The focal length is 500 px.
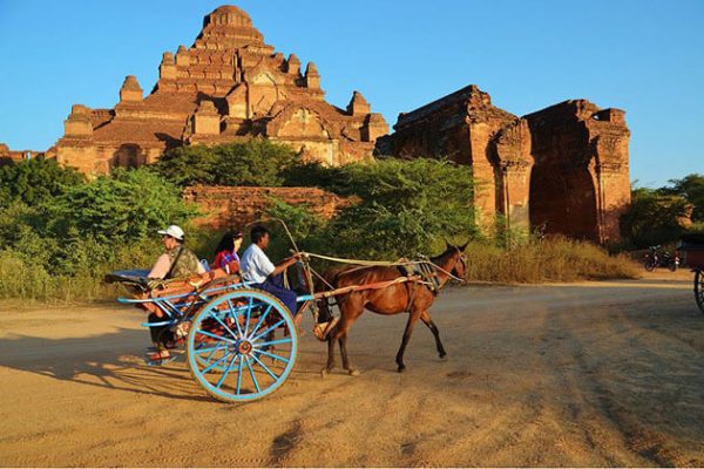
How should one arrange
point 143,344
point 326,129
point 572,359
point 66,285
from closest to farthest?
point 572,359
point 143,344
point 66,285
point 326,129

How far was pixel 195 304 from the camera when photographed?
4.04 m

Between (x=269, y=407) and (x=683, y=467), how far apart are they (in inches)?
103

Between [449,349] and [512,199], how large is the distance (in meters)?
12.4

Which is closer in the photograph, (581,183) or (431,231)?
(431,231)

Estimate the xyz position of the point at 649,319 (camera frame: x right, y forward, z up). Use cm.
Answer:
(424, 718, -121)

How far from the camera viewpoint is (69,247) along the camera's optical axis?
11.8m

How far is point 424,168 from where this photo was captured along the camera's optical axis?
1355 centimetres

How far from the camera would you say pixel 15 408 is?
145 inches

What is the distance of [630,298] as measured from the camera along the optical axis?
938 cm

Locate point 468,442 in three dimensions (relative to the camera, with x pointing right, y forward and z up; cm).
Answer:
(71, 306, -127)

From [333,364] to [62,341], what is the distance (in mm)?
3883

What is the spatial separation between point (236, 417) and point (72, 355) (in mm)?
2960

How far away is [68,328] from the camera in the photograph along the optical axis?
7.27m

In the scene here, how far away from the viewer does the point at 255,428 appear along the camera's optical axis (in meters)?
3.31

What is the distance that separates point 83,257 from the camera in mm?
11484

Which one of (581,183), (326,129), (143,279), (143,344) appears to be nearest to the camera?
(143,279)

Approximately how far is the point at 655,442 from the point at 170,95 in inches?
2003

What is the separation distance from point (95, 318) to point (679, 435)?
26.4ft

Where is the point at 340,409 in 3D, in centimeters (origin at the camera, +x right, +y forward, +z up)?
(-8, 366, -128)

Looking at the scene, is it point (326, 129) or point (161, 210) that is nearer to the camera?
point (161, 210)

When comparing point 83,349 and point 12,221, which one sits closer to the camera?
point 83,349

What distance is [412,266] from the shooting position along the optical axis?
16.3 feet
